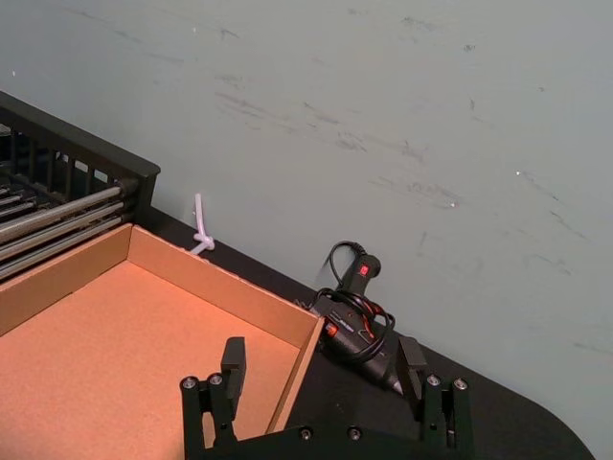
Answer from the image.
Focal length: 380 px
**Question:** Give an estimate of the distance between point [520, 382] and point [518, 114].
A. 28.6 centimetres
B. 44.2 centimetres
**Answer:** A

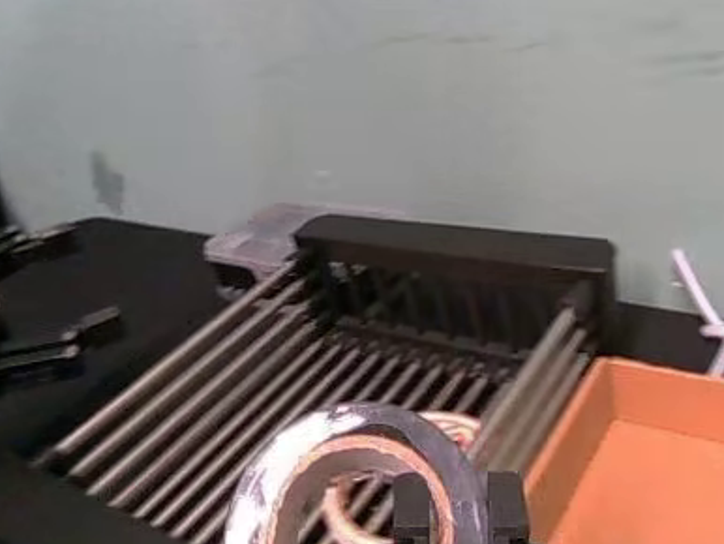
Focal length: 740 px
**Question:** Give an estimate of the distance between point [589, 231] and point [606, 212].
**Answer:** 1.9 centimetres

